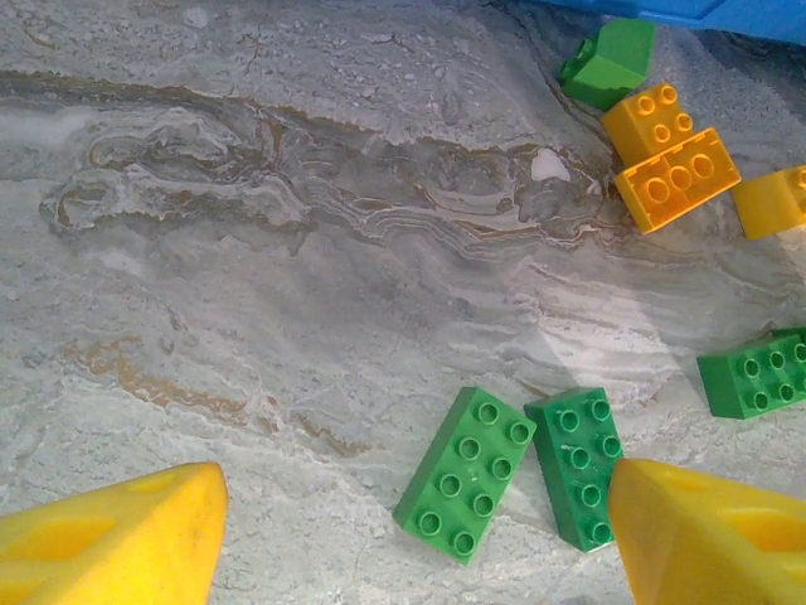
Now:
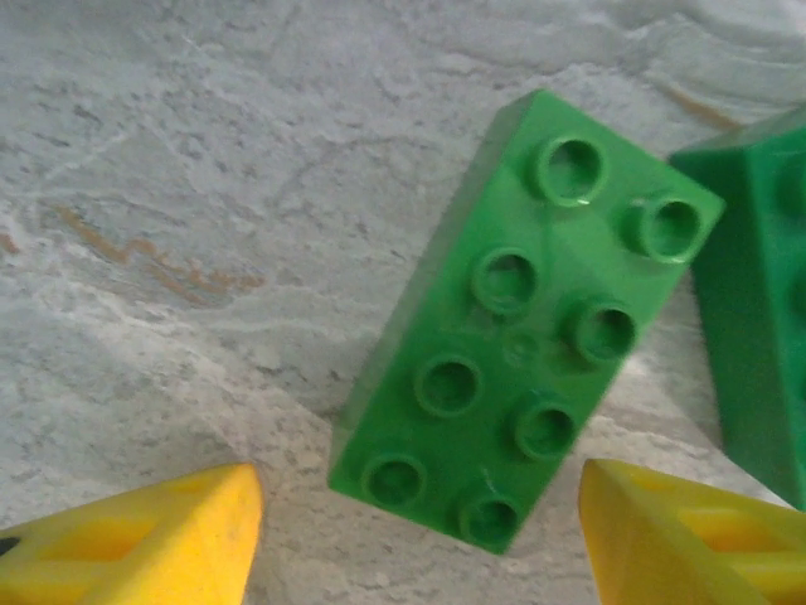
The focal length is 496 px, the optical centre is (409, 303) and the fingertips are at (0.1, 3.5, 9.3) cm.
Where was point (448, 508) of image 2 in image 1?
[449, 536]
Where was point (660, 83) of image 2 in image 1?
[518, 379]
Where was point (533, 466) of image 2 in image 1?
[480, 520]
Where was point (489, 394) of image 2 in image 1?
[463, 489]
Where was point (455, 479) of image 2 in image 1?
[451, 523]
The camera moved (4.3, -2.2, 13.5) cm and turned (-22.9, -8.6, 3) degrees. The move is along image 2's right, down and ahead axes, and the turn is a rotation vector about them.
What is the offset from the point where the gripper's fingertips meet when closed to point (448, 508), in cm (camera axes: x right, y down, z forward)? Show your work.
Match in image 1: (449, 536)
Lens distortion: small
Without the rotation = (449, 536) rotated by (22.9, 8.6, -3) degrees = (525, 321)
Parallax in y = 321 - 508 = -187 px
Pixels from centre = 321 - 303 = 18 px
Depth = (focal length × move down - pixels from centre × move ahead) / parallax = (496 × (-2.2) - 18 × 13.5) / (-187) = (-1091.2 - 243) / (-187) = -1334.2 / (-187) = 7.1 cm
Right of the camera = (x - centre x) × depth / focal length = (448 - 409) × 7.1 / 496 = 0.6 cm
Down from the camera = (y - centre y) × depth / focal length = (508 - 303) × 7.1 / 496 = 2.9 cm
Offset = (right, down, depth) - fingertips = (0.6, 2.9, 7.1) - (0.1, 3.5, 9.3) = (0.5, -0.6, -2.2) cm
Between the fingers? maybe
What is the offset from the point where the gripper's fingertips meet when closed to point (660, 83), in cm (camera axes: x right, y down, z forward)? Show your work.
Match in image 1: (518, 379)
Lens distortion: small
Without the rotation = (518, 379) rotated by (22.9, 8.6, -3) degrees = (602, 168)
Parallax in y = 168 - 83 = 85 px
Pixels from centre = 168 - 303 = -135 px
Depth = (focal length × move down - pixels from centre × move ahead) / parallax = (496 × (-2.2) - (-135) × 13.5) / 85 = (-1091.2 - (-1822.5)) / 85 = 731.3 / 85 = 8.6 cm
Right of the camera = (x - centre x) × depth / focal length = (660 - 409) × 8.6 / 496 = 4.4 cm
Down from the camera = (y - centre y) × depth / focal length = (83 - 303) × 8.6 / 496 = -3.8 cm
Offset = (right, down, depth) - fingertips = (4.4, -3.8, 8.6) - (0.1, 3.5, 9.3) = (4.3, -7.3, -0.7) cm
Between the fingers? no
